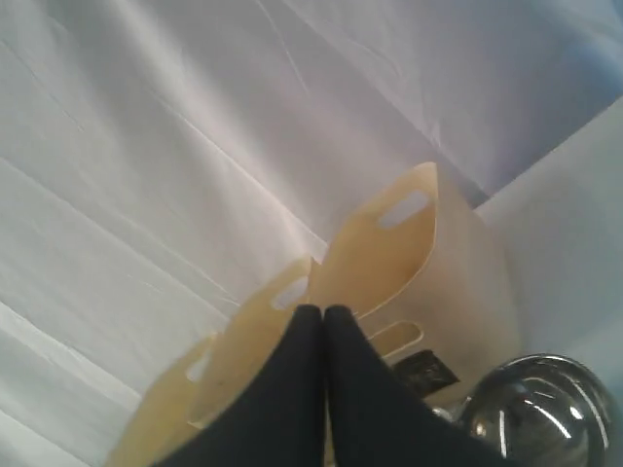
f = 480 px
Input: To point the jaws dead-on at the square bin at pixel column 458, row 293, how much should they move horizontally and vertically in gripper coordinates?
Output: 122 millimeters to the right, 122 millimeters down
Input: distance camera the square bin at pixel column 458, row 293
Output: 385 millimeters
